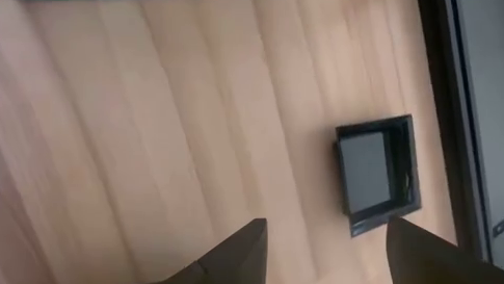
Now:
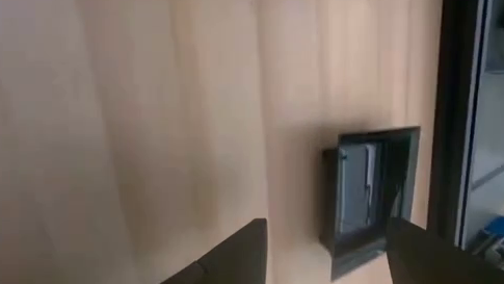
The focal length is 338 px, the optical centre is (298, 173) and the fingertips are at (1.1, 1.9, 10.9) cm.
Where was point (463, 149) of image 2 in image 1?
[465, 137]
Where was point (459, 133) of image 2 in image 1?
[458, 123]
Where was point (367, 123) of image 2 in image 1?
[367, 116]
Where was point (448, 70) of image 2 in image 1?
[437, 64]
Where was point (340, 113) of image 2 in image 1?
[342, 112]
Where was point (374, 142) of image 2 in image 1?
[372, 129]
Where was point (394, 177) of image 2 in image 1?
[400, 158]
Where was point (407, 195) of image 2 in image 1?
[414, 175]
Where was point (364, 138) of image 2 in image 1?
[364, 130]
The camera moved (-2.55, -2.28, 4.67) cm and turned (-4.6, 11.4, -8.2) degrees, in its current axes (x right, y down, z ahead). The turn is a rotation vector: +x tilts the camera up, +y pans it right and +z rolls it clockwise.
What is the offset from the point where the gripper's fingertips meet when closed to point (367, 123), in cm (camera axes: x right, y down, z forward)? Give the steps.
Same point in image 1: (367, 116)
Lens distortion: small
With the camera's turn undone = (367, 116) rotated by (4.6, -11.4, 8.2) degrees = (309, 95)
Disparity in x = 309 - 367 = -58 px
Pixels from centre = 309 - 298 = 11 px
Depth = (focal length * move right - pixels from centre * move ahead) / disparity = (338 * (-2.55) - 11 * 4.67) / (-58) = (-861.9 - 51.37) / (-58) = -913.27 / (-58) = 15.7 cm
Right of the camera = (x - centre x) * depth / focal length = (367 - 298) * 15.7 / 338 = 3.2 cm
Down from the camera = (y - centre y) * depth / focal length = (123 - 173) * 15.7 / 338 = -2.3 cm
From the fingertips = (right, down, depth) - fingertips = (3.2, -2.3, 15.7) - (1.1, 1.9, 10.9) = (2.1, -4.2, 4.8) cm
Between the fingers? no
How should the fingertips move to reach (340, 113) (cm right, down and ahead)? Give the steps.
Same point in image 1: (342, 112)
Lens distortion: small
With the camera's turn undone = (342, 112) rotated by (4.6, -11.4, 8.2) degrees = (285, 86)
Disparity in x = 285 - 340 = -55 px
Pixels from centre = 285 - 298 = -13 px
Depth = (focal length * move right - pixels from centre * move ahead) / disparity = (338 * (-2.55) - (-13) * 4.67) / (-55) = (-861.9 - (-60.71)) / (-55) = -801.19 / (-55) = 14.6 cm
Right of the camera = (x - centre x) * depth / focal length = (340 - 298) * 14.6 / 338 = 1.8 cm
Down from the camera = (y - centre y) * depth / focal length = (113 - 173) * 14.6 / 338 = -2.6 cm
From the fingertips = (right, down, depth) - fingertips = (1.8, -2.6, 14.6) - (1.1, 1.9, 10.9) = (0.7, -4.5, 3.7) cm
Between the fingers? no
